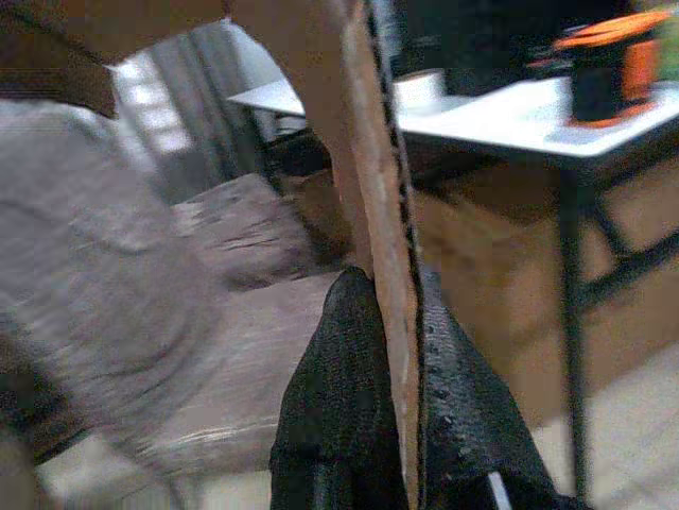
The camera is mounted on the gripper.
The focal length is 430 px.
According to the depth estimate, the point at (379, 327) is 7.2 cm from the camera.
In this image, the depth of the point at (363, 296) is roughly 7.7 cm.
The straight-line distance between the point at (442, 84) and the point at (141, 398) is 70.5 cm.
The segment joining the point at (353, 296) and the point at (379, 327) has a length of 0.8 cm.
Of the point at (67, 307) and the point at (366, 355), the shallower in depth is the point at (366, 355).
